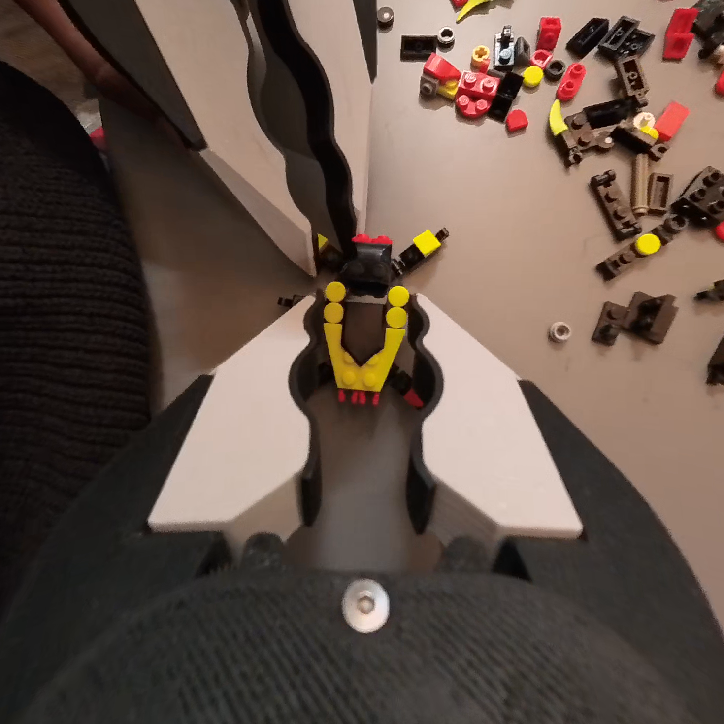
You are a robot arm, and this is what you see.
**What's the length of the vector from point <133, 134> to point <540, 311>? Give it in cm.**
Straight line: 20.6 centimeters.

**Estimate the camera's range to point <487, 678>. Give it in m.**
0.047 meters, roughly.

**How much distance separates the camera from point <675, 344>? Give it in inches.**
Its depth is about 6.1 inches.

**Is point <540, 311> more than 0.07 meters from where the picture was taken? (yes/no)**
Yes.

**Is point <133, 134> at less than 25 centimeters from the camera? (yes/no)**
Yes.

